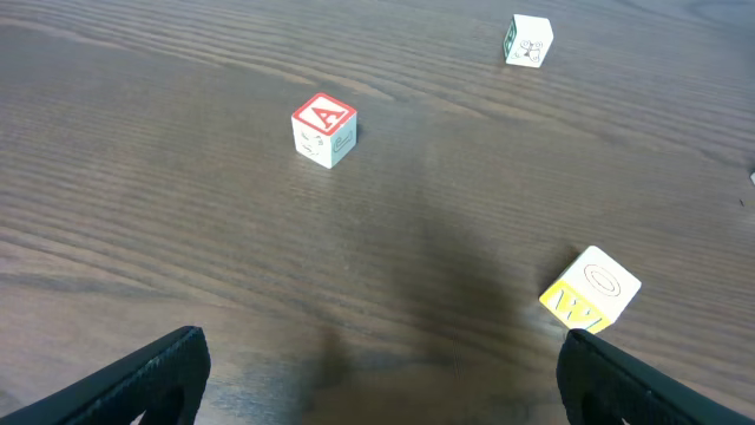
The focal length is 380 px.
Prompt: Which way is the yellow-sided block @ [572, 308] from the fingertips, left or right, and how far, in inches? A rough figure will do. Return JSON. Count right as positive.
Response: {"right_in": 4}

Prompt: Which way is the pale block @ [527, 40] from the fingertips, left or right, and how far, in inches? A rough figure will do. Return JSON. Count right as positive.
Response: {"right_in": 5}

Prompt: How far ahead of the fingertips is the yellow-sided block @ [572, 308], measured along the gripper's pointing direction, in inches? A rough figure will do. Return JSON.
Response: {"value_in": 3}

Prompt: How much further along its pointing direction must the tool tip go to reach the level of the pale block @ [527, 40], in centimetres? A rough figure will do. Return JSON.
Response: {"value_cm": 27}

